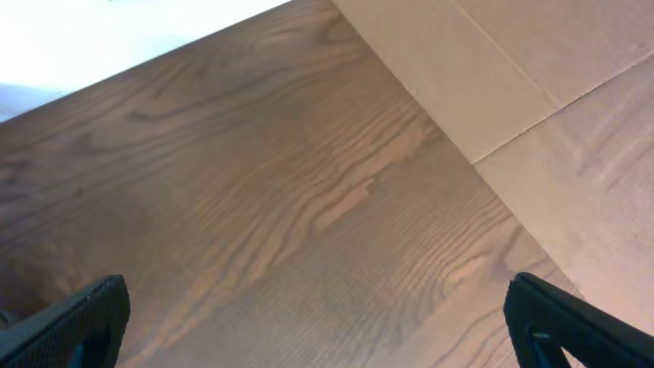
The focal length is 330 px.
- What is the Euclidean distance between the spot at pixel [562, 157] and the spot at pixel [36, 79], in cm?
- 66.5 cm
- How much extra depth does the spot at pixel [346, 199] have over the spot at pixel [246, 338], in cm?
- 8.1 cm
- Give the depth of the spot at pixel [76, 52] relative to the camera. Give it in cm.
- 40.8 cm
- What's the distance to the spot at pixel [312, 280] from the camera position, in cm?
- 43.5 cm
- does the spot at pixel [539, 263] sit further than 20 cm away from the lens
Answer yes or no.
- Yes
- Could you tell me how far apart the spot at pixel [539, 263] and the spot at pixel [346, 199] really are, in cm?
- 31.4 cm
